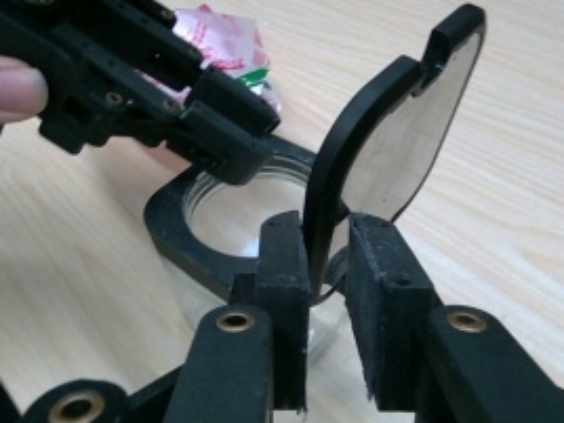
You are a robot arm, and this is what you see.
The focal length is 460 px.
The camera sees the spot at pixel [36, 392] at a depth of 21.9 centimeters.
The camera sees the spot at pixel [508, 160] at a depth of 31.0 centimeters.
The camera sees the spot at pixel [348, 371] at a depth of 21.8 centimeters.
